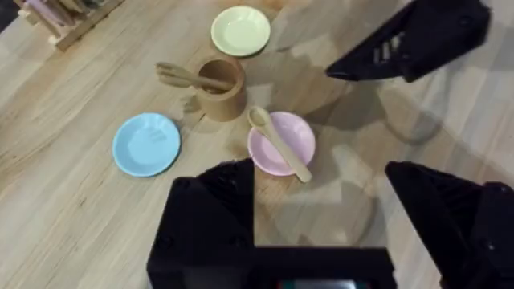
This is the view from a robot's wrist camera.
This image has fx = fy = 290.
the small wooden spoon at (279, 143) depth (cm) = 34.1
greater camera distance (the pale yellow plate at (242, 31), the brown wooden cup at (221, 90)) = pale yellow plate
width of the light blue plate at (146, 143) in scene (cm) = 8.0
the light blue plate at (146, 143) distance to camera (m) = 0.352
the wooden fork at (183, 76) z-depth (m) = 0.292
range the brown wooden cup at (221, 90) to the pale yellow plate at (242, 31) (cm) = 10.9
